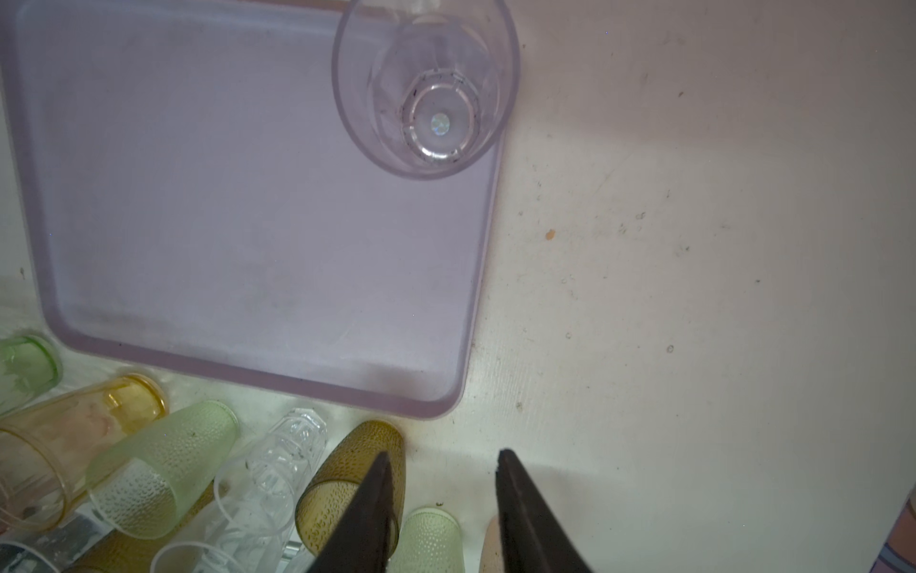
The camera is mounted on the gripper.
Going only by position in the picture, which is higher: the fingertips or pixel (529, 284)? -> Pixel (529, 284) is higher in the picture.
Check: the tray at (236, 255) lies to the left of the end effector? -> Yes
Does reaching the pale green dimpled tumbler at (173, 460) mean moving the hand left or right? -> It's left for the pale green dimpled tumbler at (173, 460).
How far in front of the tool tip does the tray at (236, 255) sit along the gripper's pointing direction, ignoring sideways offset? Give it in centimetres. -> Roughly 19 centimetres ahead of the tips.
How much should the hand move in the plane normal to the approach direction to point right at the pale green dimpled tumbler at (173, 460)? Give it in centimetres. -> To line the gripper up with the pale green dimpled tumbler at (173, 460) in its own frame, it should move 20 centimetres left and 12 centimetres down.
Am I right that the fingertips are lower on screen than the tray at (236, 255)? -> Yes.
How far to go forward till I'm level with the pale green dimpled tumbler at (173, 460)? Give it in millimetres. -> Looks like 93 millimetres.
